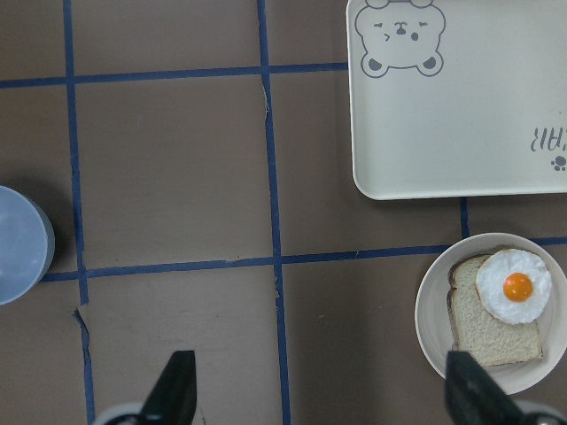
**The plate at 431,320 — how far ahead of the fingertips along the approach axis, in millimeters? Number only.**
342

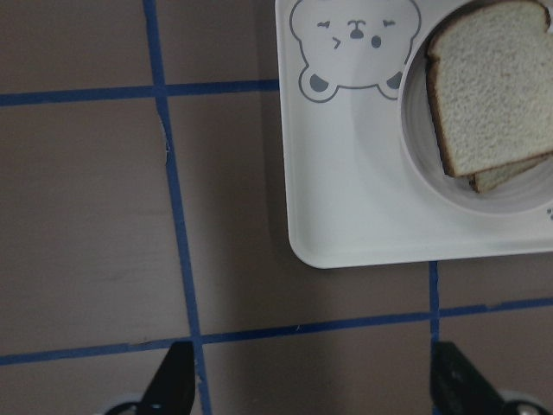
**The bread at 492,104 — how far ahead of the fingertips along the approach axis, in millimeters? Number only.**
212

